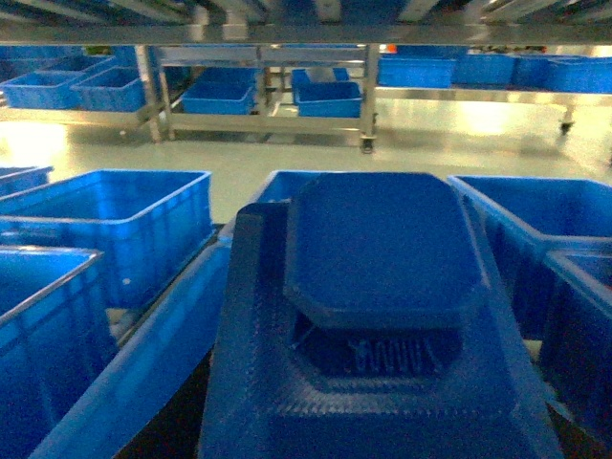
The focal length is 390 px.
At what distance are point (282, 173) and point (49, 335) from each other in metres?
0.647

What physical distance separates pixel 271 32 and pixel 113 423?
28.72 inches

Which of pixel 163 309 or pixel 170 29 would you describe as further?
pixel 170 29

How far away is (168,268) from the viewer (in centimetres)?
74.8

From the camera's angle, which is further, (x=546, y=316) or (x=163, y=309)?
(x=546, y=316)

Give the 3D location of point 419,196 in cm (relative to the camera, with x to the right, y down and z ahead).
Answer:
(1.9, -0.8, 7.0)

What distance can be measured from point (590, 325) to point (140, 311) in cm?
63.5

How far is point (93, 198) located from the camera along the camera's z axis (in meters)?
0.967

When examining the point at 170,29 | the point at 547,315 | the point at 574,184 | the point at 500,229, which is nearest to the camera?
the point at 547,315

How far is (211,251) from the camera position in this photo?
19.16 inches

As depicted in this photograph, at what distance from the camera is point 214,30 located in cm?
76.9

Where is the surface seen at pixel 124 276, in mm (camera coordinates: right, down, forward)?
(-309, 61, 629)

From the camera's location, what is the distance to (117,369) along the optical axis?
0.282m

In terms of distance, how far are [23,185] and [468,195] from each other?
1.021 m

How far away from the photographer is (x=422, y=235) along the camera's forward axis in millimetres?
65

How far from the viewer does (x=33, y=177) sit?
0.957 m

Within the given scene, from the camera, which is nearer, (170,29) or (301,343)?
(301,343)

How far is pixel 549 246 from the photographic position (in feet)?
1.657

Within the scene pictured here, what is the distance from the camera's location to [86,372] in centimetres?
45.7

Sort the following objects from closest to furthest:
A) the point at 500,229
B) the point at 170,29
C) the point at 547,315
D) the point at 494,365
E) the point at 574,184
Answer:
the point at 494,365
the point at 547,315
the point at 500,229
the point at 170,29
the point at 574,184

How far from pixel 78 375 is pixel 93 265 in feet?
0.421

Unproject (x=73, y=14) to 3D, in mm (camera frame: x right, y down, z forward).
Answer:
(-414, -386, 660)

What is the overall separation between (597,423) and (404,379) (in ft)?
1.571
